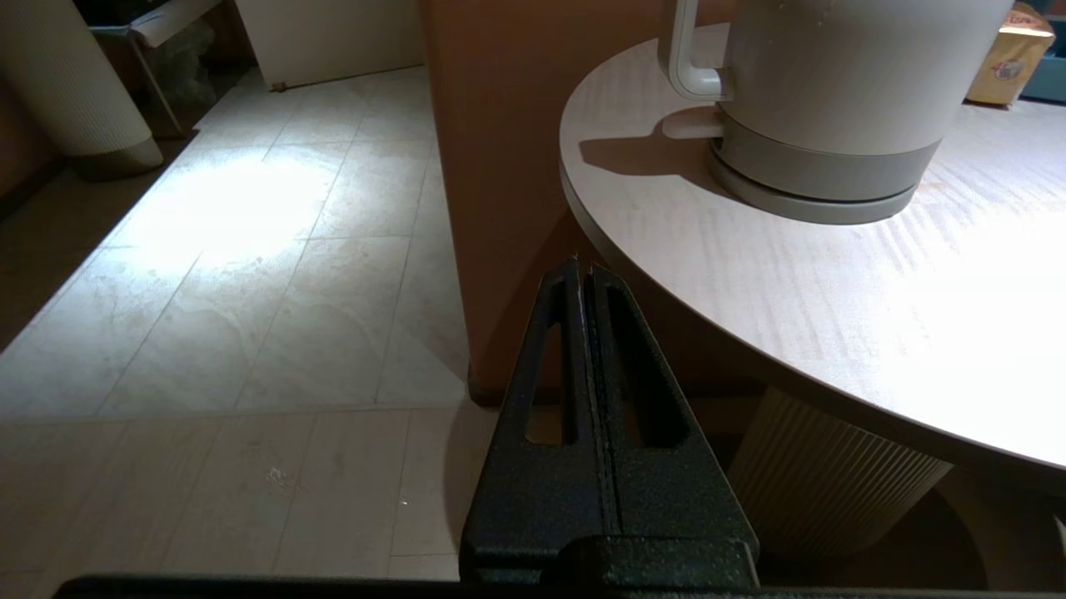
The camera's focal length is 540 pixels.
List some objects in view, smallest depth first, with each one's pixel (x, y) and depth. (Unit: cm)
1. white electric kettle: [836, 111], 29.7 cm
2. white cylindrical column: [812, 485], 68.4 cm
3. white cylindrical column: [50, 57], 146.3 cm

